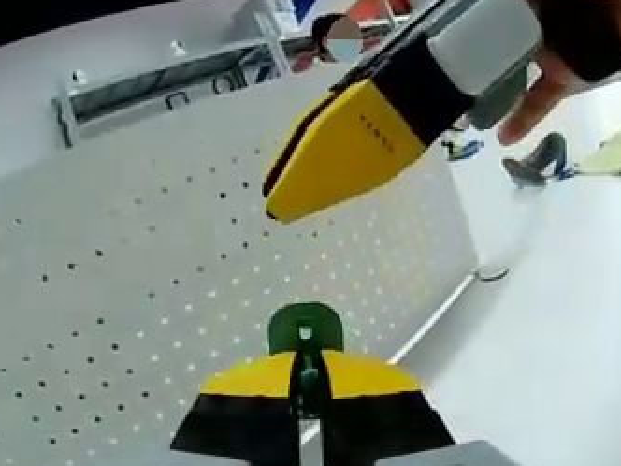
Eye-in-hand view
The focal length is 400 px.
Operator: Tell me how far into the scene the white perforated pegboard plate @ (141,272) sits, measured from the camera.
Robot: Roughly 12.5 inches.
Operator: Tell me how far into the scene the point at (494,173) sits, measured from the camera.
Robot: Roughly 41.0 inches.
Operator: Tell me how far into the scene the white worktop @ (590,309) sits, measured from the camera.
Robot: Roughly 14.6 inches.
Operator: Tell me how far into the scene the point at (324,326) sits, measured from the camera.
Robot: Roughly 5.0 inches.
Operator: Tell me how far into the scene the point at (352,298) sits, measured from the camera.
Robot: Roughly 17.6 inches.
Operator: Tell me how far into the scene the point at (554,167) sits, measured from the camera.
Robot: Roughly 31.5 inches.
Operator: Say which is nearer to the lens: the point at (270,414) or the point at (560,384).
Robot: I'd say the point at (270,414).
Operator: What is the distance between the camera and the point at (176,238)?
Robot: I'd estimate 13.2 inches.
